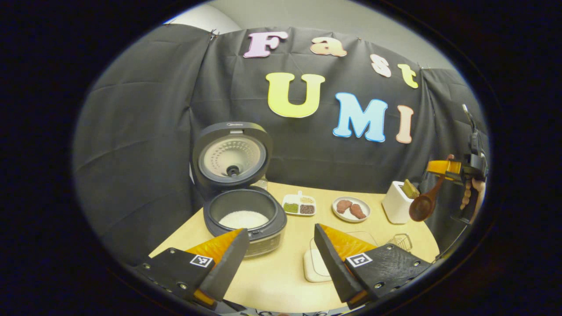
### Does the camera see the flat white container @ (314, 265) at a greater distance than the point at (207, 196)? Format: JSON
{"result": false}

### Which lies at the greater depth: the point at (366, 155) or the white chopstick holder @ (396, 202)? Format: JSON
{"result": "point at (366, 155)"}

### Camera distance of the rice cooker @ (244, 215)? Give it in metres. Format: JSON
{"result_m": 0.469}

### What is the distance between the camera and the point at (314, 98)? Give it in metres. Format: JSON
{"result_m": 0.736}

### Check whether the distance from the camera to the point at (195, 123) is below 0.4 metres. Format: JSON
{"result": false}

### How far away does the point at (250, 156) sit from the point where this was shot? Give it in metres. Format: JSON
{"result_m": 0.444}

